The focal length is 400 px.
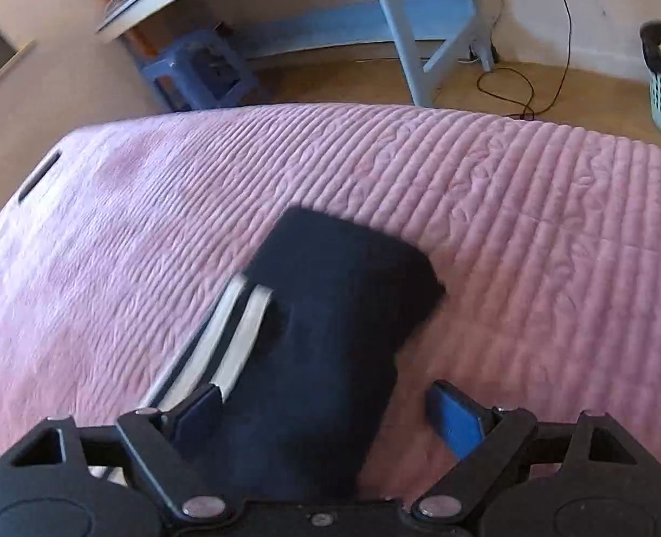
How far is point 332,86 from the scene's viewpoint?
55.94 inches

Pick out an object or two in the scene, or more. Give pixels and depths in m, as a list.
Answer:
- blue desk (401,17): 0.767 m
- pink quilted bedspread (564,239): 0.171 m

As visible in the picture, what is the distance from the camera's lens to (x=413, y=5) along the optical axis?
108.2 centimetres

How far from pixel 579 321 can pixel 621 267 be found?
36 millimetres

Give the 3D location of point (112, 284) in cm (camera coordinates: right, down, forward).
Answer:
(-19.5, 1.2, 32.4)

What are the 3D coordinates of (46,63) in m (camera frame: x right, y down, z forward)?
(-1.279, -0.964, 1.323)

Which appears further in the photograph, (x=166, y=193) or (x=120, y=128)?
(x=120, y=128)

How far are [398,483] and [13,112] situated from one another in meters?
2.009

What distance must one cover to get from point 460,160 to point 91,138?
0.796 metres

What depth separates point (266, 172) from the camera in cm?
30.9

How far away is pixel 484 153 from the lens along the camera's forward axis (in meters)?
0.226

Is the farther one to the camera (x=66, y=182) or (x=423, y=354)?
(x=66, y=182)

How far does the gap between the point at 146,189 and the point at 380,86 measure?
1099 millimetres

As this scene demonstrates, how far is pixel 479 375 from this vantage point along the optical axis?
0.506 ft

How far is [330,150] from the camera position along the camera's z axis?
287 mm

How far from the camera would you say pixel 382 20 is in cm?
119.9

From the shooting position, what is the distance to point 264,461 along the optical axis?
0.439ft

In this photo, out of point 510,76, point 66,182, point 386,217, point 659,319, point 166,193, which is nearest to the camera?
point 659,319
